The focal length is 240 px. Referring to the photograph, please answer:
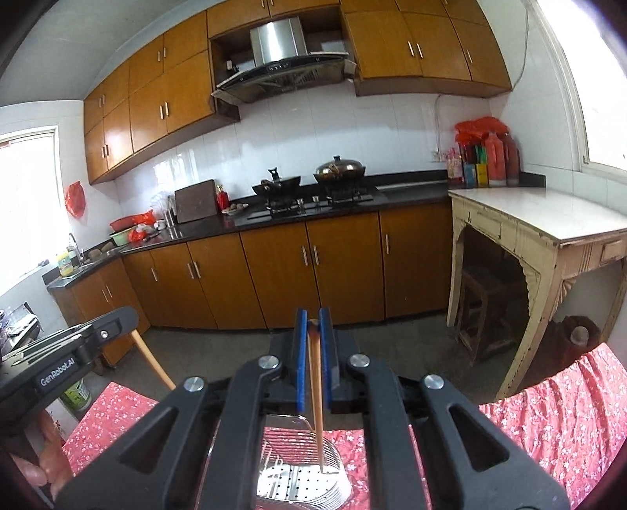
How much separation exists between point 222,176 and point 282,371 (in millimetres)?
1924

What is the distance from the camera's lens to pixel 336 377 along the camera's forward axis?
72 mm

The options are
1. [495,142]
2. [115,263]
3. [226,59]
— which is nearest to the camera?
[495,142]

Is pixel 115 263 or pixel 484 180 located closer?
pixel 484 180

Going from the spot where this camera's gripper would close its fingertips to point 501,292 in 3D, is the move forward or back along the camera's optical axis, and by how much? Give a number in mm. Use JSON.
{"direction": "forward", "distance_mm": 629}

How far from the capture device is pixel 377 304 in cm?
136.4

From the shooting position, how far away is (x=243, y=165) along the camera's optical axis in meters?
1.693

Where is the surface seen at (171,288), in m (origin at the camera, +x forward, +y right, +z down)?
(1.495, -1.009, 0.230)

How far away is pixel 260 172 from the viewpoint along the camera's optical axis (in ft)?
5.572

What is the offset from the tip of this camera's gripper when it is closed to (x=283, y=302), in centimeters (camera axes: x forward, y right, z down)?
(129.1, -17.8, 24.1)

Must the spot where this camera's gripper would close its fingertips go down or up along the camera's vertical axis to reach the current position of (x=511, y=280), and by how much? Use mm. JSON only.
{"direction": "down", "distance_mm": 71}

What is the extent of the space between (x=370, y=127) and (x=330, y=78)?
0.453 m

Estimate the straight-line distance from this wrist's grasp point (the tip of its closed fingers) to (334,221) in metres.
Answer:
1.096

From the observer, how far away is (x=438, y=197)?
1.090 m

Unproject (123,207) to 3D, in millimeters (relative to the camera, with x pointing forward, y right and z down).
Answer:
(1946, -2022, -517)

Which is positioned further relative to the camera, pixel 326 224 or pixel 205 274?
pixel 205 274

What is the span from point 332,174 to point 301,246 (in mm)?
441

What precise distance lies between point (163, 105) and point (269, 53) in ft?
2.659

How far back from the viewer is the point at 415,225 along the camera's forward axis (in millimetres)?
1157

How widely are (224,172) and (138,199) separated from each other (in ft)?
3.498

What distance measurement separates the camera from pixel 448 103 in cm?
133.4

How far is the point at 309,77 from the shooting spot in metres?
1.228

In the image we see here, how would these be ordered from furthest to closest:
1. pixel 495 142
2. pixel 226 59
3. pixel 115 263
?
1. pixel 115 263
2. pixel 226 59
3. pixel 495 142

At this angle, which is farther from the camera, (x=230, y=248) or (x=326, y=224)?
(x=230, y=248)

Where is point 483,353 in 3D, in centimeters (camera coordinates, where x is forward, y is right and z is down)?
(88.4, 83.0, 47.3)

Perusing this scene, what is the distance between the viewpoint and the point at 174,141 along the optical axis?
1526mm

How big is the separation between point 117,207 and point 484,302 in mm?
3100
